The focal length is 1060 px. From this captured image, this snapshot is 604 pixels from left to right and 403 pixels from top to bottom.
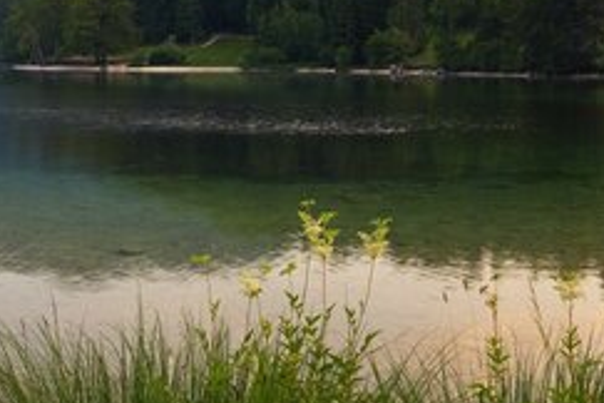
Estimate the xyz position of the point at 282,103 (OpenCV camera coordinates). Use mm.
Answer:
(-1465, -7284, 78347)

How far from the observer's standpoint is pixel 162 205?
29.5 m

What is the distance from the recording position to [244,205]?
29.5 m

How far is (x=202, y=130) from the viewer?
179 feet

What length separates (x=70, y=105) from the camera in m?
77.7

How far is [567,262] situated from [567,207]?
23.5 feet

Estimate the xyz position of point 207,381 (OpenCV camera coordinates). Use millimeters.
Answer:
(-546, 1038, 6309)

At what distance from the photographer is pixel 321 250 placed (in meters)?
6.32

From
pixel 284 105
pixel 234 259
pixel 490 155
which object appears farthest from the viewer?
pixel 284 105

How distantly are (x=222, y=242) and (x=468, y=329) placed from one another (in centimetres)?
919

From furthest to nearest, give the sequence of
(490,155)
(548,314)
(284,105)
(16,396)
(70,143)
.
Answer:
(284,105)
(70,143)
(490,155)
(548,314)
(16,396)

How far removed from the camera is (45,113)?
68817 mm

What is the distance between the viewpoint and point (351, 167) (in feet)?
123

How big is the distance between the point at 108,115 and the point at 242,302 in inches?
1991

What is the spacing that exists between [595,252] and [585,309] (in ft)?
17.3

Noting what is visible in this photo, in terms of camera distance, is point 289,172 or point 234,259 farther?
point 289,172

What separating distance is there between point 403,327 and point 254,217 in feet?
38.5

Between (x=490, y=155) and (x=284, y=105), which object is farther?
(x=284, y=105)

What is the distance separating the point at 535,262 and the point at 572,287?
48.5ft

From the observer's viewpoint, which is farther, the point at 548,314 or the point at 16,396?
the point at 548,314

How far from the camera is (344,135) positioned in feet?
165

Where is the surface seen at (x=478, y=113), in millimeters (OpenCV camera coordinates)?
(10747, -5376, 64220)

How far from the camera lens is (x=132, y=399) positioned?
660cm
